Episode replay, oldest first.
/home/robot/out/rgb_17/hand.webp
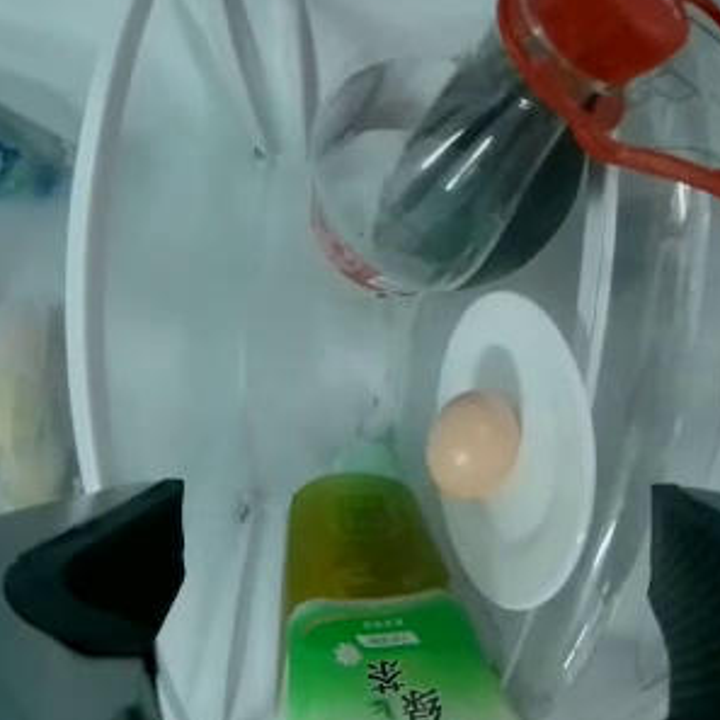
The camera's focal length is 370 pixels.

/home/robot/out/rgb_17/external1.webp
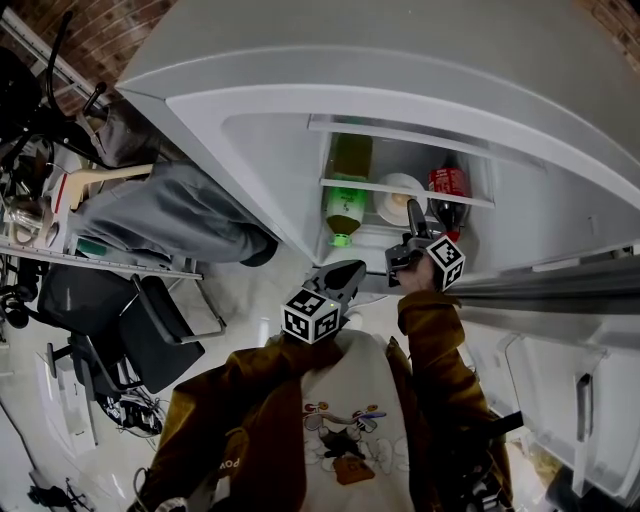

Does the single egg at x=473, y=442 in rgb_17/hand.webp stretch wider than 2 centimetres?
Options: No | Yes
Yes
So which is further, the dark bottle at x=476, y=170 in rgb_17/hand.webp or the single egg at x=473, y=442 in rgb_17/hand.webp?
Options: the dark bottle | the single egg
the single egg
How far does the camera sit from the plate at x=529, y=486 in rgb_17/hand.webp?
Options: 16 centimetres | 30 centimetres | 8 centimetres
16 centimetres
